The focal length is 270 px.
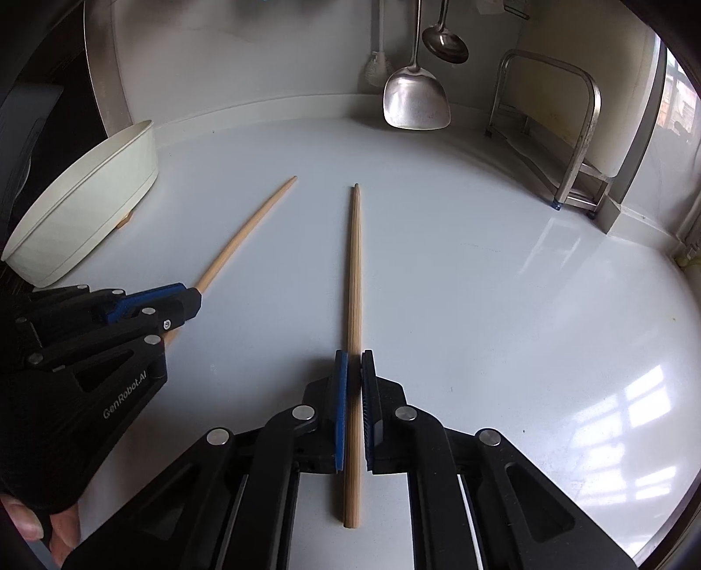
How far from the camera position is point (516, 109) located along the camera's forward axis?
292 millimetres

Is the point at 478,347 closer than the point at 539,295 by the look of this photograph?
Yes

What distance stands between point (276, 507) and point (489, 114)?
20.20 inches

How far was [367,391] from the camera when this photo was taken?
0.090 metres

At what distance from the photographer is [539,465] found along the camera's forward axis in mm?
92

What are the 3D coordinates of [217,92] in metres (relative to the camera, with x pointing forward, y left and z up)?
(0.312, 0.226, 0.348)

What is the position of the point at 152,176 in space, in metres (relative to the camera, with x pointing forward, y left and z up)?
(0.236, 0.242, 0.149)

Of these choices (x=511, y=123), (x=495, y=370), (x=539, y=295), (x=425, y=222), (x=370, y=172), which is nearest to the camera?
(x=495, y=370)

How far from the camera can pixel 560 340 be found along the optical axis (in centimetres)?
13.4

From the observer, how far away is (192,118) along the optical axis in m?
0.335

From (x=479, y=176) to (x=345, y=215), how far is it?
0.167 metres

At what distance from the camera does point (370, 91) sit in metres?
0.334

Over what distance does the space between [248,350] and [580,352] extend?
0.677 ft

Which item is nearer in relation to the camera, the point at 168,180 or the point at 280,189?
the point at 280,189

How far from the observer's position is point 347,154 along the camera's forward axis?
0.883ft

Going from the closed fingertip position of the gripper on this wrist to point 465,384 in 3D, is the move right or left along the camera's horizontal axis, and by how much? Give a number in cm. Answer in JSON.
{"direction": "right", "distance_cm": 5.6}

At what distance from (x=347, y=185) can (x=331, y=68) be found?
0.266 meters

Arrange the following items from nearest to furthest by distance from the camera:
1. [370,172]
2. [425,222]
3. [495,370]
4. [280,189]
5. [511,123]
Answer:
1. [495,370]
2. [425,222]
3. [280,189]
4. [370,172]
5. [511,123]

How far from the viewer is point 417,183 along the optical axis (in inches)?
9.10

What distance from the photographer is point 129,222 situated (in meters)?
0.212

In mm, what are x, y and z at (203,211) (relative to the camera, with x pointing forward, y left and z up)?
(211, 136, 80)

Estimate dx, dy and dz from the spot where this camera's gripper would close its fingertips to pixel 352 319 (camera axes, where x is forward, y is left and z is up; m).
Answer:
(0.013, 0.001, 0.025)

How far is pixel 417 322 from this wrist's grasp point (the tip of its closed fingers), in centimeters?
4.5

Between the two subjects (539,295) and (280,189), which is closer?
(539,295)

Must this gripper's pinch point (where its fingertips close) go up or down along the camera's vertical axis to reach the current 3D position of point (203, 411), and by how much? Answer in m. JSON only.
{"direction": "down", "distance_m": 0.020}

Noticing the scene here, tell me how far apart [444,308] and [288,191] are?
165mm

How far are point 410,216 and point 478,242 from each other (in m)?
0.057
